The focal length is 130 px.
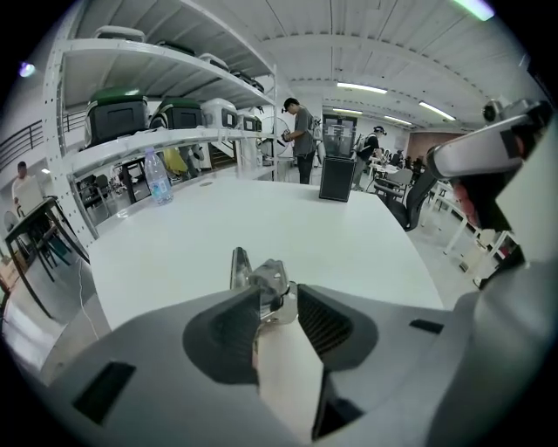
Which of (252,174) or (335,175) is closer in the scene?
(335,175)

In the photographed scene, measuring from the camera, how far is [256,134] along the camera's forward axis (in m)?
1.126

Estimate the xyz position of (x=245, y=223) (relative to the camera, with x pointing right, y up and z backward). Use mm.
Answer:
(-70, 0, -272)

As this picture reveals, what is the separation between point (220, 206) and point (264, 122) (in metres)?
2.427

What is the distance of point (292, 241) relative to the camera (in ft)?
0.734

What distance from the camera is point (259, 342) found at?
10.3 centimetres

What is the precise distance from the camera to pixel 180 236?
0.234 m

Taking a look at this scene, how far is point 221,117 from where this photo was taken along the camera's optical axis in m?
0.758

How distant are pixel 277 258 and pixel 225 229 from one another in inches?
5.12

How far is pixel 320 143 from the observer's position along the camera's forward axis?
185.7 cm

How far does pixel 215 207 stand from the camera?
338 mm

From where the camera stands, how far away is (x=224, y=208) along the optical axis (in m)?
0.332

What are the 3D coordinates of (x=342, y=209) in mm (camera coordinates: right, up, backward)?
(165, 36, -324)

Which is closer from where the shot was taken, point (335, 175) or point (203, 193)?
point (335, 175)

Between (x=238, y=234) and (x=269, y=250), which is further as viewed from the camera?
(x=238, y=234)

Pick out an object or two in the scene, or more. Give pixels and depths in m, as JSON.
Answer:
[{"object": "white tabletop", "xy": [374, 235], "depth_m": 0.231}]

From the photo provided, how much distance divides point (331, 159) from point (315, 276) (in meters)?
0.291

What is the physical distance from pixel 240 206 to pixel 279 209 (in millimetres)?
105
